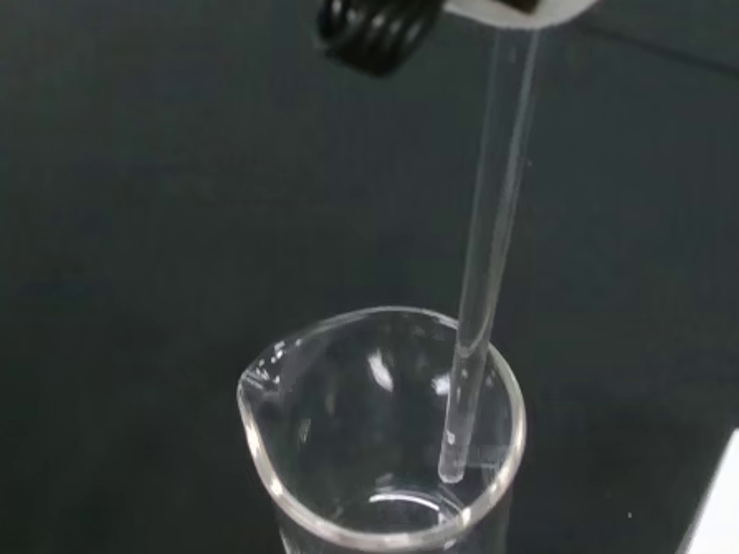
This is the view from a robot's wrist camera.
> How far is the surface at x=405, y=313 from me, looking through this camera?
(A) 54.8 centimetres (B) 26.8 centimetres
(B)
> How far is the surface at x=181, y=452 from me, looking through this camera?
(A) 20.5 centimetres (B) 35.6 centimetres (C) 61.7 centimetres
(B)
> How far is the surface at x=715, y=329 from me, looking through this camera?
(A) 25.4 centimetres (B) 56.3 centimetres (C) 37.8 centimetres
(C)
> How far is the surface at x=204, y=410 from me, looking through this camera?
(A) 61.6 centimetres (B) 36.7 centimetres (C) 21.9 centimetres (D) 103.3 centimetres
(B)
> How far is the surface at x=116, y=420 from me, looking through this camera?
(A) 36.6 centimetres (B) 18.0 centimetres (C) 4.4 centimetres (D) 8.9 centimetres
(A)
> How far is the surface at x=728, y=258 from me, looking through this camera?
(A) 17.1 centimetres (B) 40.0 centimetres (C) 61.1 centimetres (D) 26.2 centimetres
(B)
